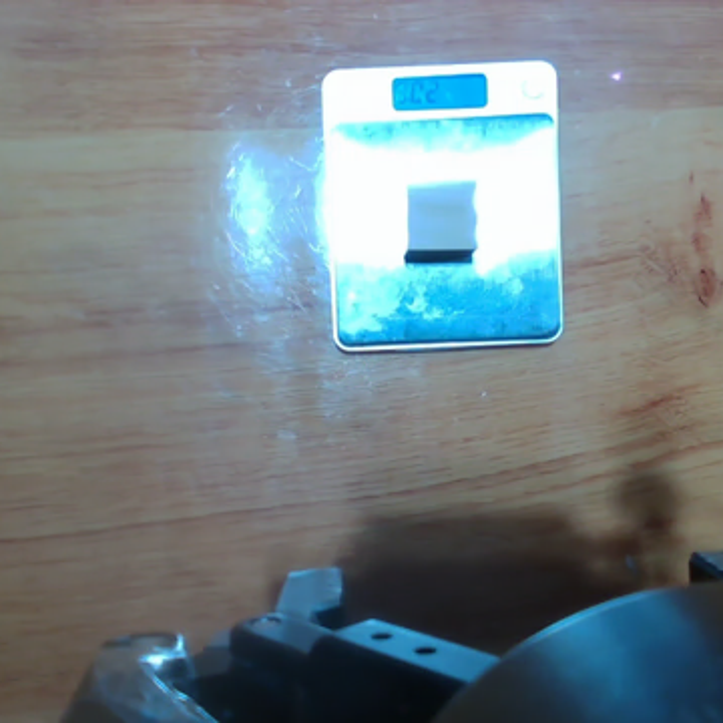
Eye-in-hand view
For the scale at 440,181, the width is 10.7 centimeters.
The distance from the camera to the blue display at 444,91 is 41.2 centimeters.
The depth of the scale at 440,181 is 40.8 centimeters.
